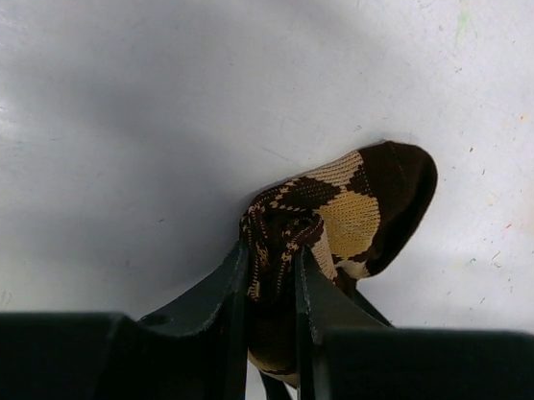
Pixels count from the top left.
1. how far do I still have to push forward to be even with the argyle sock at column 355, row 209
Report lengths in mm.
The argyle sock at column 355, row 209: 21 millimeters.
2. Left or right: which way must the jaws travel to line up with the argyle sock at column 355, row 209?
For the argyle sock at column 355, row 209, it's right.
